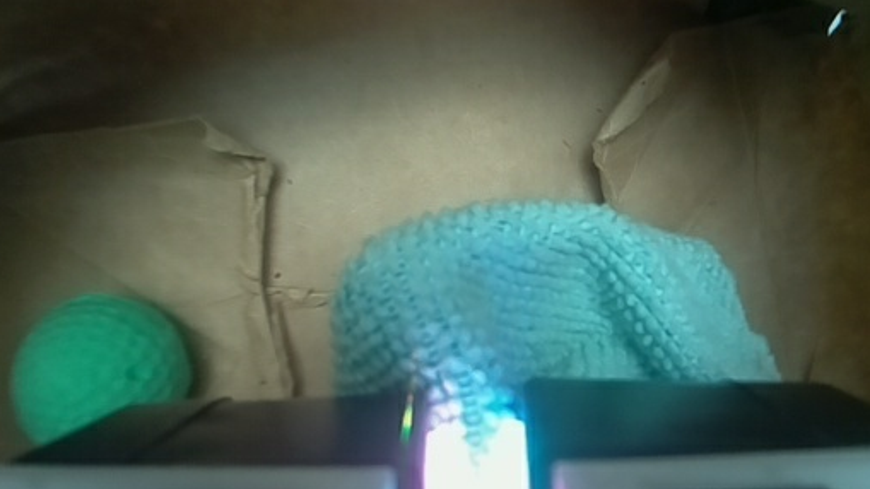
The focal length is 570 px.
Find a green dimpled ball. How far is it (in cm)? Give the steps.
Pixel: (101, 354)
Edge pixels: (13, 386), (177, 332)
Size in pixels = sqrt((177 - 13)^2 + (386 - 332)^2) = 173 px
Physical size ≈ 3.4 cm
Distance = focal length * physical size / size in pixels = 570 * 3.4 / 173 = 11.2 cm
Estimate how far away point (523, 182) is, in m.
0.146
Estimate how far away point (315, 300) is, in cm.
13.8
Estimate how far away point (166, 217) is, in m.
0.133
